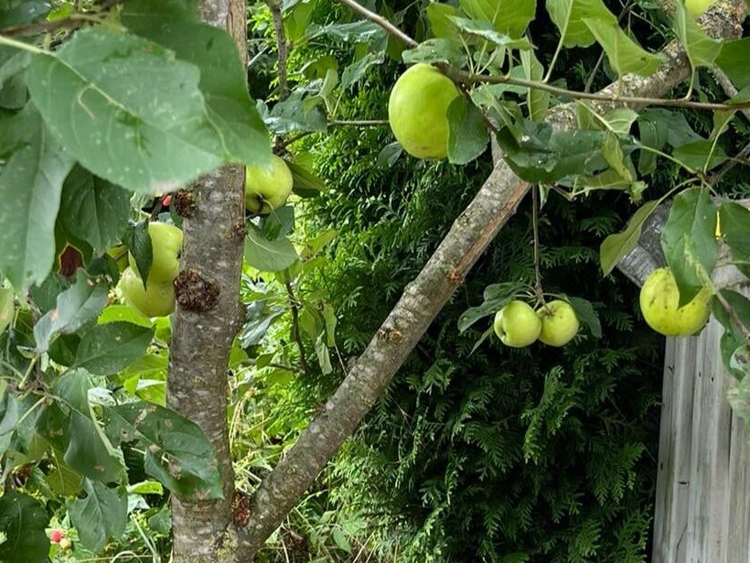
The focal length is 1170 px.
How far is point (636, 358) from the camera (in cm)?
164.9
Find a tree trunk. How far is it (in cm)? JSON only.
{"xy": [204, 531], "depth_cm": 114.7}
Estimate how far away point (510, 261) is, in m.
1.613
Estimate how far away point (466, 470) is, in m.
1.690
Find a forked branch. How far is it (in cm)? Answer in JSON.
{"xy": [445, 283], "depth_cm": 116.2}
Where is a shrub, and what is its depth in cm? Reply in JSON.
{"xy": [499, 470], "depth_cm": 164.8}
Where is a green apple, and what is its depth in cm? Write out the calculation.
Position in the image: (423, 112)
Opposite edges: (421, 64), (423, 157)
Size in pixels = sqrt((423 - 421)^2 + (157 - 64)^2) = 93 px
Real size: about 7.3 cm
Distance = focal length * real size / size in pixels = 1170 * 7.3 / 93 = 91.8 cm
